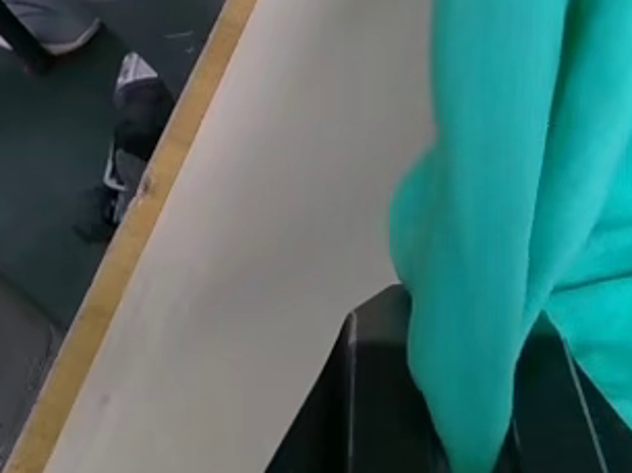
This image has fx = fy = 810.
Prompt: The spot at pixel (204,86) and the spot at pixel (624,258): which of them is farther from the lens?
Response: The spot at pixel (204,86)

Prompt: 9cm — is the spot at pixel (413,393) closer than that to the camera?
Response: Yes

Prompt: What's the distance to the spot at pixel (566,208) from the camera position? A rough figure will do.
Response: About 7cm

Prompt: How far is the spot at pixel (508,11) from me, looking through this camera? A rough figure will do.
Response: About 6cm

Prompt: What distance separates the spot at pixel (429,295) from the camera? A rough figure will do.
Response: About 7cm

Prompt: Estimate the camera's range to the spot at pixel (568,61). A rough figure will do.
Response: About 7cm

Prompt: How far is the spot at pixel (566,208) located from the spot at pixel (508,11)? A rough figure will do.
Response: About 2cm

